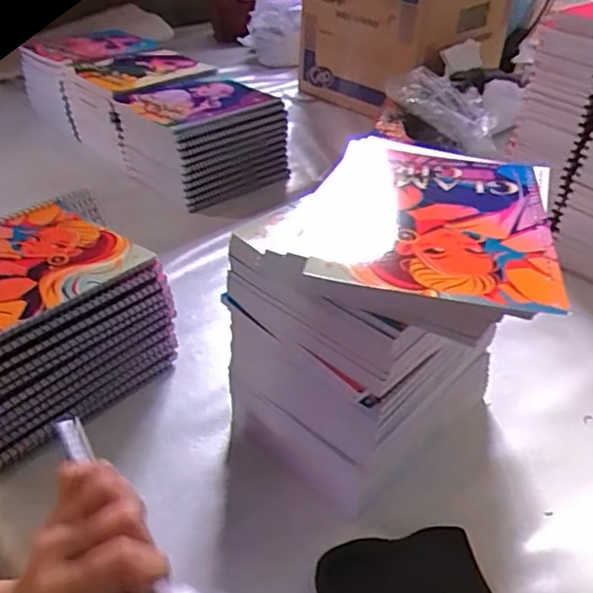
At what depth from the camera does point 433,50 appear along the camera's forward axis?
99.4 cm

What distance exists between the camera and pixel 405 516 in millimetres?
463

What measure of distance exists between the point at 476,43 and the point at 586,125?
48.1 cm

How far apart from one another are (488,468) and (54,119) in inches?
33.96

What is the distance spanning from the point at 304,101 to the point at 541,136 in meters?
0.52

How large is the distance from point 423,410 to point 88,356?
28.1cm

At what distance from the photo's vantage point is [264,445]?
20.44 inches

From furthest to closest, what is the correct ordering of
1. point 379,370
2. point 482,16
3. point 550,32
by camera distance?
point 482,16
point 550,32
point 379,370

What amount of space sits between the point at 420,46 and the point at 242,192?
1.316 feet

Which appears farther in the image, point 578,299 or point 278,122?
point 278,122

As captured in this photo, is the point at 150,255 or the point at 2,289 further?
the point at 150,255

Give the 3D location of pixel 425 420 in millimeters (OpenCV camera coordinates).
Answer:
(107, 103, 502)

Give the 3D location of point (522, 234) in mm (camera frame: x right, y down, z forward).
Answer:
(145, -40, 388)

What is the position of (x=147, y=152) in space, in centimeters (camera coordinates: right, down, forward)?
(-20.3, -19.7, 82.6)

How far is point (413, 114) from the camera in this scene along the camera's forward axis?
847 mm

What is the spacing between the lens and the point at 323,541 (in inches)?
18.21

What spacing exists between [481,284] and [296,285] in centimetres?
11.7

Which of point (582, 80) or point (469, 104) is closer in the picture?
point (582, 80)

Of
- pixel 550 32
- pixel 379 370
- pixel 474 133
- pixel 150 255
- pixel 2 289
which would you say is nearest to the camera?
pixel 379 370

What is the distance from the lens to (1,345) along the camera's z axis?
1.425ft

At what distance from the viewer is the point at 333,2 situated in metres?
1.05

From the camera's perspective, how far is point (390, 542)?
17.19 inches

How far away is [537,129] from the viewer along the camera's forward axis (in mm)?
761
